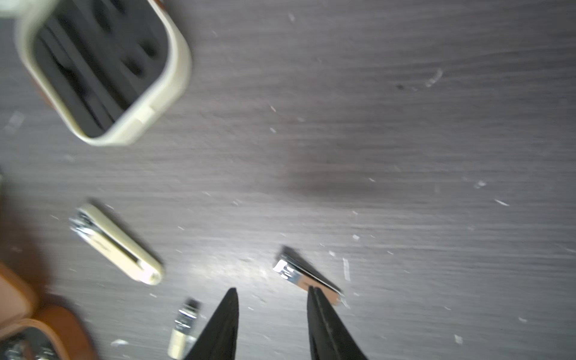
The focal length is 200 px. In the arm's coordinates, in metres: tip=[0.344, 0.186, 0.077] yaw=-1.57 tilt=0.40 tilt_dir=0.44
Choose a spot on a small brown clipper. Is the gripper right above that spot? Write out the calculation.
Small brown clipper: pixel (307, 276)
Spot straight below the gripper: (296, 241)
Gap right in the image ≈ 0.008 m
Gap up in the image ≈ -0.026 m
Image right, in the arm's axes = (cos(yaw), sin(yaw)) = (cos(-1.57), sin(-1.57)) = (0.001, -1.000)
Image up, in the arm's axes = (-sin(yaw), cos(yaw)) = (1.000, 0.001)
Move = gap right · image right + gap up · image up = 0.008 · (0.001, -1.000) + (-0.026) · (1.000, 0.001) = (-0.026, -0.008) m
Goal = tip + move = (0.344, 0.186) + (-0.026, -0.008) = (0.318, 0.178) m
Length of the move = √((-0.026)² + (-0.008)²) = 0.027 m
Lined up (within 0.02 m)? 0.027 ≥ 0.02, so no
